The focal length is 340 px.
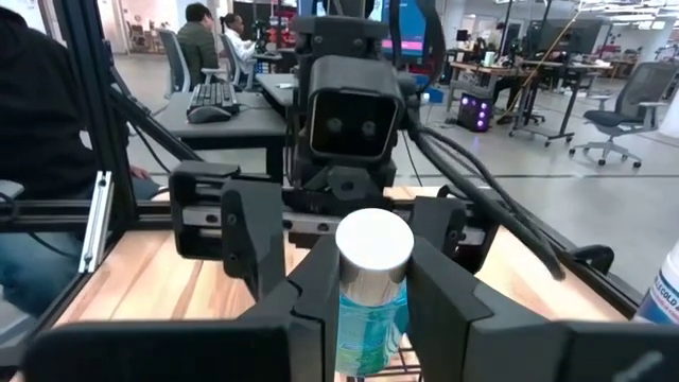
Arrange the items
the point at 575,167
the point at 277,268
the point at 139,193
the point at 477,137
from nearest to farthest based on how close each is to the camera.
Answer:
the point at 277,268 → the point at 139,193 → the point at 575,167 → the point at 477,137

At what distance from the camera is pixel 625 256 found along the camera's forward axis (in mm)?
2209

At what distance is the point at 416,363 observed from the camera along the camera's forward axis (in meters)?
0.381

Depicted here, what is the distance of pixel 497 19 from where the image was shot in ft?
15.618

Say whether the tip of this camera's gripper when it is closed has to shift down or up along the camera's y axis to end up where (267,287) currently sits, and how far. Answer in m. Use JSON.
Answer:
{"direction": "down", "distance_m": 0.021}

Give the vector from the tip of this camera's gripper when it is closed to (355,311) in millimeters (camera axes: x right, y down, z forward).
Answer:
(-5, 19, 0)

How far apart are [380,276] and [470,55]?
563.9cm

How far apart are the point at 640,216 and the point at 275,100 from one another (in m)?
3.113

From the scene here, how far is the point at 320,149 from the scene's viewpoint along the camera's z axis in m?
0.194

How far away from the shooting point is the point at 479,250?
21.0 cm

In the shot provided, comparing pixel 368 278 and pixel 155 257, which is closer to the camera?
pixel 368 278

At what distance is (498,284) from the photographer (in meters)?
0.516

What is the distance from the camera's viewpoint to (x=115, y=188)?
54.4 cm

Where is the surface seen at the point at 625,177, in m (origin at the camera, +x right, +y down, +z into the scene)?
(2.941, -0.148, 3.507)

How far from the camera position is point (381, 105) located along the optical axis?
0.584 feet

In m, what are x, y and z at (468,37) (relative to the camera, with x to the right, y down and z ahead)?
(1.885, -2.251, 4.995)

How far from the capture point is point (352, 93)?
17.2 cm

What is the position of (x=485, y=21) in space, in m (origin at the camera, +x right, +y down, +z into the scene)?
(2.072, -2.413, 4.847)

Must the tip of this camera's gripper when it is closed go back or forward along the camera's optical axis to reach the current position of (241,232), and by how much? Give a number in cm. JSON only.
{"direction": "forward", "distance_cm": 6.1}

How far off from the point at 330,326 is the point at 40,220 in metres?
0.687

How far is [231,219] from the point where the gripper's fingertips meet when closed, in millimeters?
88

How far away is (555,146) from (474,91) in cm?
125.2

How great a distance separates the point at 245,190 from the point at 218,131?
82.7cm

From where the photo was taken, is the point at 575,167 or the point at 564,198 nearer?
the point at 564,198

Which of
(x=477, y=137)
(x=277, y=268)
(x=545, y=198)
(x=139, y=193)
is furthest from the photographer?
(x=477, y=137)

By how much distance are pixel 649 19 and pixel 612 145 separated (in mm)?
1838

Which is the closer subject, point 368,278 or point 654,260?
point 368,278
